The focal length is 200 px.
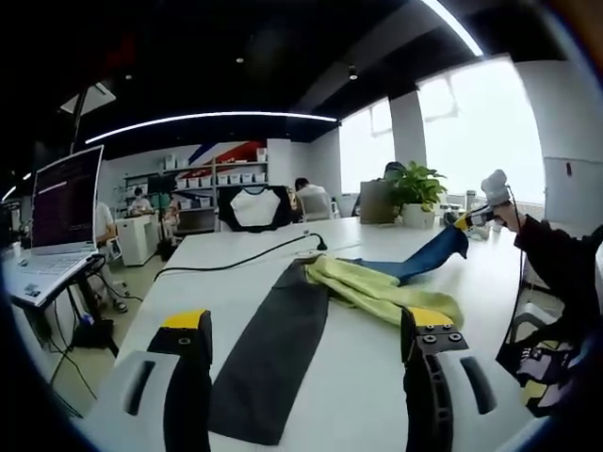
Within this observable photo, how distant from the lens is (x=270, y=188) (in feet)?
4.27

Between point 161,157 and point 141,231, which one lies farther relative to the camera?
point 161,157

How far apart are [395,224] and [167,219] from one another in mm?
4065

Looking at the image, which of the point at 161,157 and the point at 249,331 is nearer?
the point at 249,331

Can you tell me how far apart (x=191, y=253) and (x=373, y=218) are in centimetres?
97.6

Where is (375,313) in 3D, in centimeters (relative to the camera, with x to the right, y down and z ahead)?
(10.5, 14.0, 27.6)

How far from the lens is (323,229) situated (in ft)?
3.46

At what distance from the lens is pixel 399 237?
79.7 centimetres

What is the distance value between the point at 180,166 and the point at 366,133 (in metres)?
4.58

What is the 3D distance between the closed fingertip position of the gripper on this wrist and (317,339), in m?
0.16

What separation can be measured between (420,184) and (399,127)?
2424mm

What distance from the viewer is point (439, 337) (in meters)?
0.07

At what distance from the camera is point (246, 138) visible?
497.6cm

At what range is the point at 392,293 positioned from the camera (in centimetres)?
30.7

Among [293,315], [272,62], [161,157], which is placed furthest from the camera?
[161,157]

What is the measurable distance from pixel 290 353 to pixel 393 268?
314 mm

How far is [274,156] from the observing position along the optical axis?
17.128 ft

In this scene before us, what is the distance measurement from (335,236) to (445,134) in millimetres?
2470

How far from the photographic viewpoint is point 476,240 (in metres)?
0.63

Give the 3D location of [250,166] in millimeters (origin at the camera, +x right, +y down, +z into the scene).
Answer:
(-1559, -1531, 4965)

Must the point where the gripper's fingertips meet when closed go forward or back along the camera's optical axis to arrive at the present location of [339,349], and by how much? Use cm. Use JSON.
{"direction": "forward", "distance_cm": 9.8}

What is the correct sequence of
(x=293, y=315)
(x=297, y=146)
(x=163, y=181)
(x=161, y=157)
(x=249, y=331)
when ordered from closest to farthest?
(x=249, y=331), (x=293, y=315), (x=163, y=181), (x=161, y=157), (x=297, y=146)

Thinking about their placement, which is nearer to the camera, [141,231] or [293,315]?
[293,315]

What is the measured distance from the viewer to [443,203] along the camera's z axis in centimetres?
113.9

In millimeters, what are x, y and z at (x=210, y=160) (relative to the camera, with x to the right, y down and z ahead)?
(-2640, -1700, 4677)

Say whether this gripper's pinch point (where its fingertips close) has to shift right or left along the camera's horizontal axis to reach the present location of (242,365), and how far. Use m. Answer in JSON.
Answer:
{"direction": "left", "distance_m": 0.079}

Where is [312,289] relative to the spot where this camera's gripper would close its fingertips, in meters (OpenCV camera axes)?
(0.010, 0.079, 0.252)
